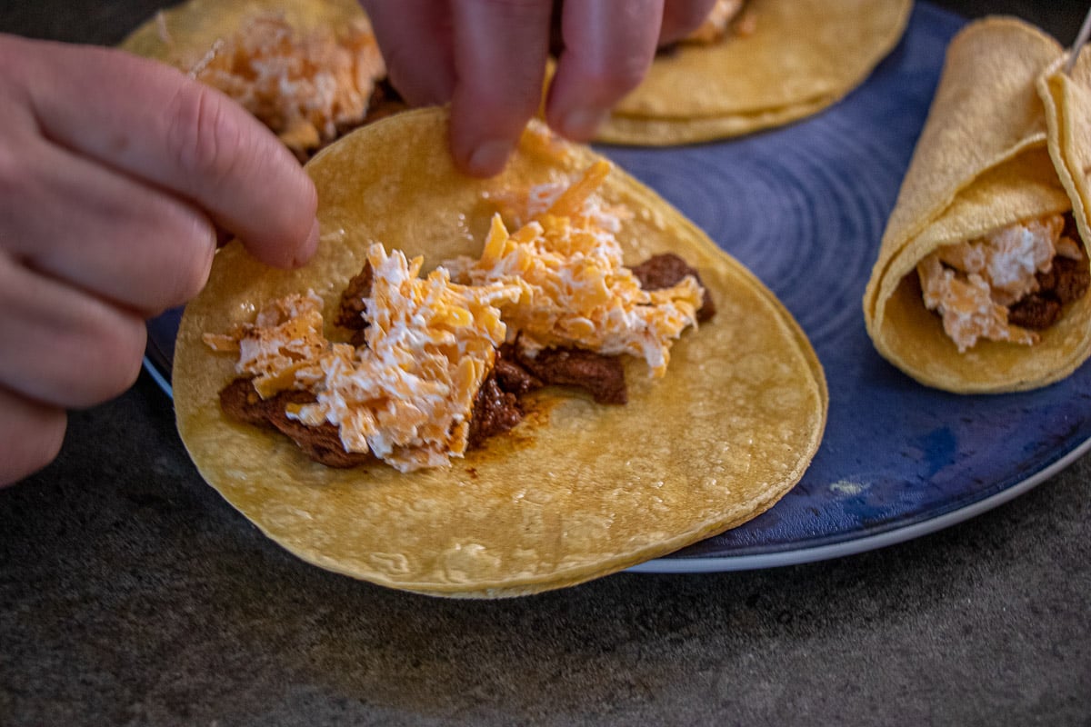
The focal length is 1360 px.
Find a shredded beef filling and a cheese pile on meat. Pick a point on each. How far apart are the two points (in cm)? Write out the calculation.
Shredded beef filling: at (487, 397), depth ~ 31.0 cm
Cheese pile on meat: at (462, 327), depth ~ 29.9 cm
Offset across the image ~ 1.7 cm
Depth offset = 31.0 - 29.9 = 1.1 cm
Distance = sqrt(offset across the image**2 + depth offset**2) = sqrt(1.7**2 + 1.1**2) = 2.0 cm
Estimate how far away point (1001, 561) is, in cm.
30.4
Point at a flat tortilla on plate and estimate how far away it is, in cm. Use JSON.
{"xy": [549, 458], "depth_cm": 30.8}
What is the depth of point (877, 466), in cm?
31.6
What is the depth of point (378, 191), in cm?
33.4
